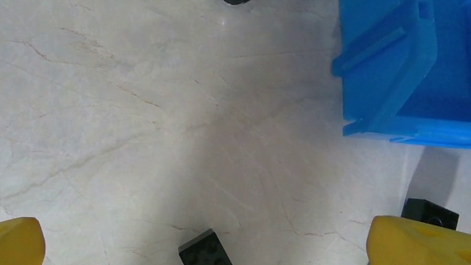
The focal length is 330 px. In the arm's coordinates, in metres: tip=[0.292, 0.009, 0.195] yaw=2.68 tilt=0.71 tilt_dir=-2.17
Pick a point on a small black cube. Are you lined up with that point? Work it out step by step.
Small black cube: pixel (424, 210)
Where the gripper would land, going straight down: (178, 208)
Offset right in the picture ≈ 0.197 m
Offset up in the picture ≈ -0.004 m
Picture right, in the arm's axes = (cos(yaw), sin(yaw)) = (cos(2.68), sin(2.68)) = (-0.895, 0.445)
Picture up, in the arm's axes = (-sin(yaw), cos(yaw)) = (-0.445, -0.895)
Move = offset right * picture right + offset up * picture up = 0.197 * (-0.895, 0.445) + (-0.004) * (-0.445, -0.895) = (-0.175, 0.091) m
Goal = tip + move = (0.292, 0.009) + (-0.175, 0.091) = (0.117, 0.100) m
Distance to move = sqrt((-0.175)^2 + 0.091^2) = 0.197 m
Lined up (within 0.02 m)? 0.197 >= 0.02, so no
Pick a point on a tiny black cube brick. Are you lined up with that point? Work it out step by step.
Tiny black cube brick: pixel (205, 260)
Where the gripper would land, going straight down: (178, 208)
Offset right in the picture ≈ 0.020 m
Offset up in the picture ≈ -0.037 m
Picture right, in the arm's axes = (cos(yaw), sin(yaw)) = (cos(2.68), sin(2.68)) = (-0.895, 0.445)
Picture up, in the arm's axes = (-sin(yaw), cos(yaw)) = (-0.445, -0.895)
Move = offset right * picture right + offset up * picture up = 0.020 * (-0.895, 0.445) + (-0.037) * (-0.445, -0.895) = (-0.001, 0.042) m
Goal = tip + move = (0.292, 0.009) + (-0.001, 0.042) = (0.291, 0.051) m
Distance to move = sqrt((-0.001)^2 + 0.042^2) = 0.042 m
Lined up (within 0.02 m)? 0.042 >= 0.02, so no
